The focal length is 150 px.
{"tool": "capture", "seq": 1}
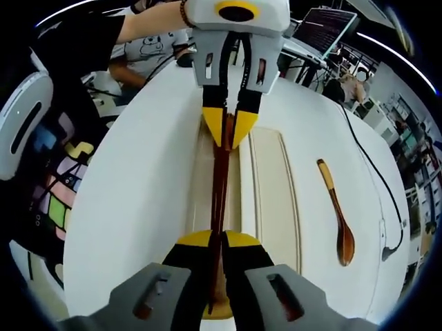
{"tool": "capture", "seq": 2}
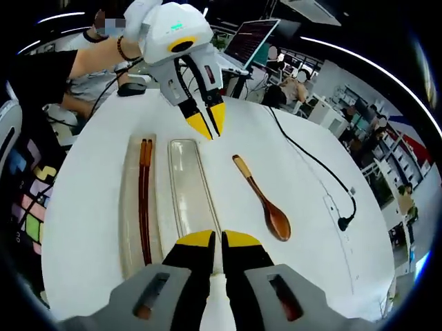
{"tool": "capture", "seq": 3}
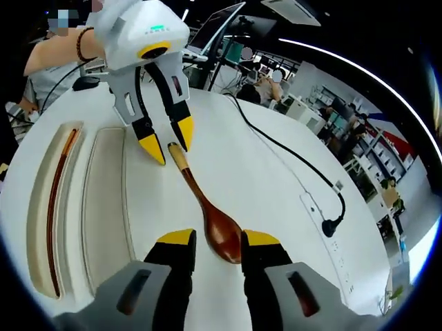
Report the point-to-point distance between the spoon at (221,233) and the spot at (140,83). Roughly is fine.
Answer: 46 cm
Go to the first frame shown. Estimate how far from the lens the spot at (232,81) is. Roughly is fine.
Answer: 30 cm
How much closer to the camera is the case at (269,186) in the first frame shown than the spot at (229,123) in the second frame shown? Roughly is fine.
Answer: 21 cm
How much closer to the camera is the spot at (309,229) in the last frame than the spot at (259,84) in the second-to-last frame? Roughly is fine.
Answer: 142 cm
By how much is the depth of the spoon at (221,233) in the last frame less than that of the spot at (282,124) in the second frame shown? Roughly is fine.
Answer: 35 cm
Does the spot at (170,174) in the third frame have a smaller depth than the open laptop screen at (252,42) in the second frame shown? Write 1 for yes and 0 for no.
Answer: 1
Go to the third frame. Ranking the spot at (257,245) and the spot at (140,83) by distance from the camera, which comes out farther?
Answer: The spot at (140,83)
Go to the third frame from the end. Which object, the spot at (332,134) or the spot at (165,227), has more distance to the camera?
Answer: The spot at (332,134)
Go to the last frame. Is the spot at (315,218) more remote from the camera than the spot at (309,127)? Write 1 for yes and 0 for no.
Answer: 0
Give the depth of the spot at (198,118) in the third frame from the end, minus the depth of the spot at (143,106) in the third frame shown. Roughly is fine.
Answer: 8 cm
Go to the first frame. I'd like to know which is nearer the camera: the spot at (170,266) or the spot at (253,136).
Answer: The spot at (170,266)
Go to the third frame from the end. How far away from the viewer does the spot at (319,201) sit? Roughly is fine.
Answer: 16 cm
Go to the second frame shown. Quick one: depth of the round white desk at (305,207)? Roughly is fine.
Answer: 25 cm
